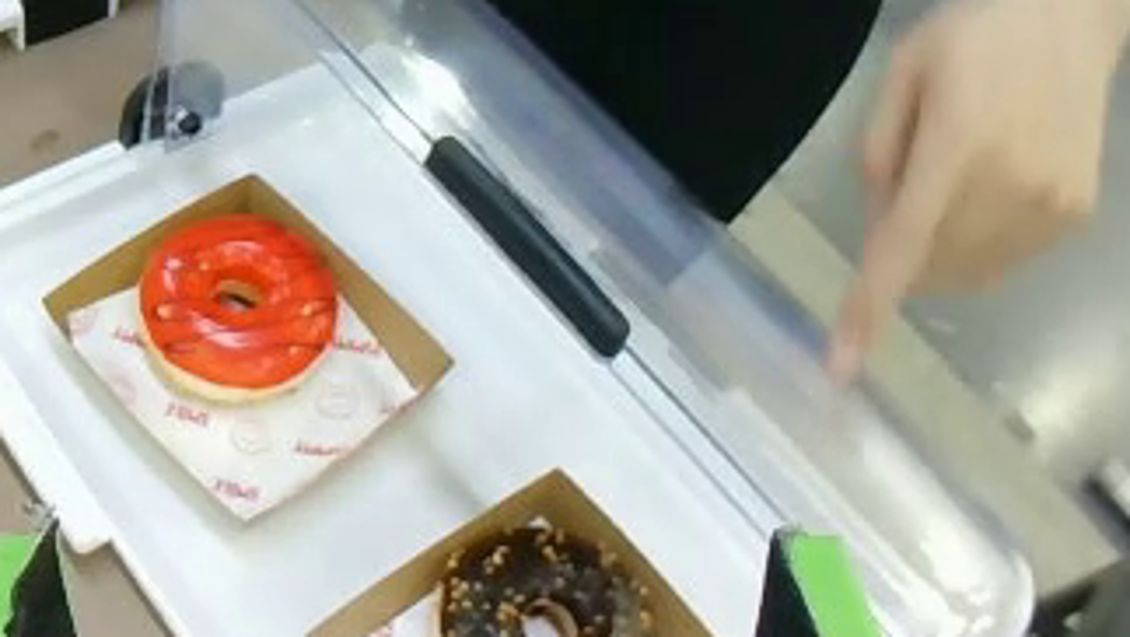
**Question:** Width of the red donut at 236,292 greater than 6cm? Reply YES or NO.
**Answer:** YES

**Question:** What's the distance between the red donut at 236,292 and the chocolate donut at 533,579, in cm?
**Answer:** About 18.4cm.

